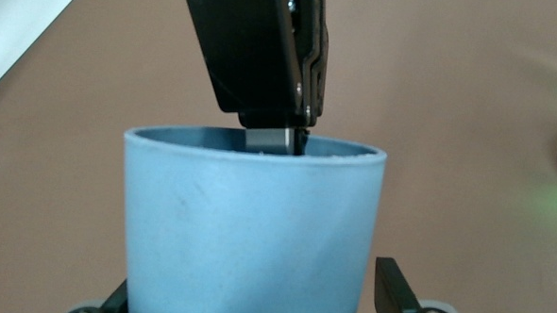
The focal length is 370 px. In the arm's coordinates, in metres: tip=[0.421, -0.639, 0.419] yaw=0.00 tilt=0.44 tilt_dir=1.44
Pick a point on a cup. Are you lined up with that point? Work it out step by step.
Cup: at (244, 252)
Going straight down, the gripper lands at: (270, 279)
Error right in the picture ~ -0.005 m
Error up in the picture ~ 0.008 m
Picture right, in the arm's axes = (cos(yaw), sin(yaw)) = (cos(0.00), sin(0.00)) = (1.000, 0.000)
Picture up, in the arm's axes = (-sin(yaw), cos(yaw)) = (0.000, 1.000)
Move = error right * picture right + error up * picture up = -0.005 * (1.000, 0.000) + 0.008 * (0.000, 1.000) = (-0.005, 0.008) m
New position = tip + move = (0.421, -0.639) + (-0.005, 0.008) = (0.416, -0.631) m
Length of the move = sqrt((-0.005)**2 + 0.008**2) = 0.009 m
Lined up (within 0.02 m)? 0.009 < 0.02, so yes
